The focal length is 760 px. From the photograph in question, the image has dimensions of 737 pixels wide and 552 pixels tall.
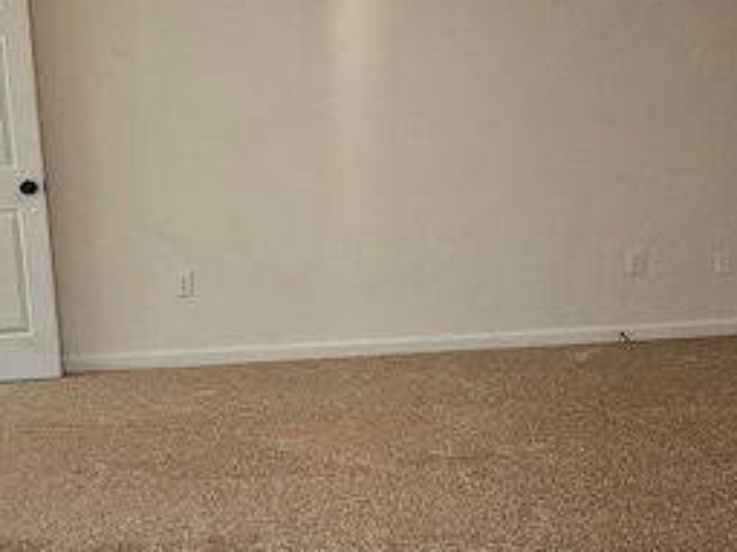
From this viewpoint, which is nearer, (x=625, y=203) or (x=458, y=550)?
(x=458, y=550)

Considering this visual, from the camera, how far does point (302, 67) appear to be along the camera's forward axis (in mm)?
3408

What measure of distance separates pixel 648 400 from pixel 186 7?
8.49 feet

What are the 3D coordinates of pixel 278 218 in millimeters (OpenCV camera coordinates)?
(-427, -280, 3559)

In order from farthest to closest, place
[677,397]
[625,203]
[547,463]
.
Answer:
[625,203], [677,397], [547,463]

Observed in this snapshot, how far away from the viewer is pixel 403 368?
3522 mm

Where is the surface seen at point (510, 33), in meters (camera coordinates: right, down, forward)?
(0.66, -1.14, 3.46)

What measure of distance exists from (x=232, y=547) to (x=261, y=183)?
1814 mm

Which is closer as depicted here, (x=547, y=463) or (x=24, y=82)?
(x=547, y=463)

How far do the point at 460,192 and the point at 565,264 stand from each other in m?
0.64

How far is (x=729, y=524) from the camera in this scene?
7.23 feet

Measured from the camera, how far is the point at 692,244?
377 centimetres

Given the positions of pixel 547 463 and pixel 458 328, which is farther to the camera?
pixel 458 328

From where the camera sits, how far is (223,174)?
11.4 ft

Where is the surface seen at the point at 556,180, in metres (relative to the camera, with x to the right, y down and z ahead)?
(0.90, -0.47, 3.64)

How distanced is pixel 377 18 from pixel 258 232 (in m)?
1.13

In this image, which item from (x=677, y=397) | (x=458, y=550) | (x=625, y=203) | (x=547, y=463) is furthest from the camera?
(x=625, y=203)

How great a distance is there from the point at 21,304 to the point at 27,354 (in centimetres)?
23

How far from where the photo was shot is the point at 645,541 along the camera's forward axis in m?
2.13

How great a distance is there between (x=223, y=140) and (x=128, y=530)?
1821 millimetres

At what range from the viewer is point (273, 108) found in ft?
11.3

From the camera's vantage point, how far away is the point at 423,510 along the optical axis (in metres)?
2.32

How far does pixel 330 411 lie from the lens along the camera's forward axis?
306 cm
